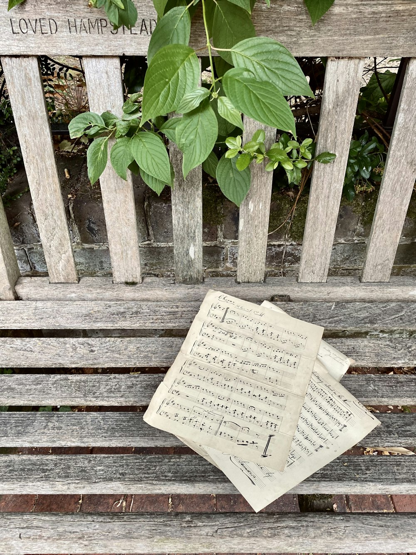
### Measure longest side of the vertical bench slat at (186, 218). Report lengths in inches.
14.9in

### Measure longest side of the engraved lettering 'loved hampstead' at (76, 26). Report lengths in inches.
8.1in

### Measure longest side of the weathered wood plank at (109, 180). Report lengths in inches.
14.5in

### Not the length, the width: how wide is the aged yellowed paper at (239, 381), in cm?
23.7cm

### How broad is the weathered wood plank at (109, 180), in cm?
4.9cm

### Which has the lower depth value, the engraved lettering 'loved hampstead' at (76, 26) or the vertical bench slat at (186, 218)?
the engraved lettering 'loved hampstead'

